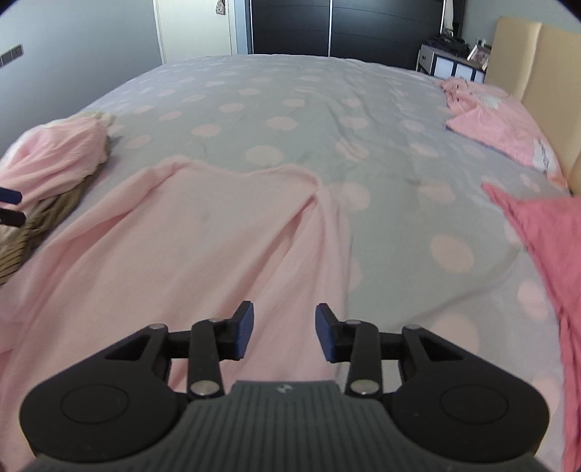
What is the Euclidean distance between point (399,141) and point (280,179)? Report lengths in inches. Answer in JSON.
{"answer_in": 12.1}
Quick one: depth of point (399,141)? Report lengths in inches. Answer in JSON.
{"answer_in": 21.5}
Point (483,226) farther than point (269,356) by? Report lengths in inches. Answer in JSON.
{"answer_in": 4.6}
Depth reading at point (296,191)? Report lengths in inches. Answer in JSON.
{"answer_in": 16.7}
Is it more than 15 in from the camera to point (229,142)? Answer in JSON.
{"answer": true}
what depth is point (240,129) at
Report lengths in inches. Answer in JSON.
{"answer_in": 22.6}
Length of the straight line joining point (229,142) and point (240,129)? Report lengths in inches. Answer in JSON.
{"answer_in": 2.5}
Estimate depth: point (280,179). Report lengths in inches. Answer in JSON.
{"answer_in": 17.5}
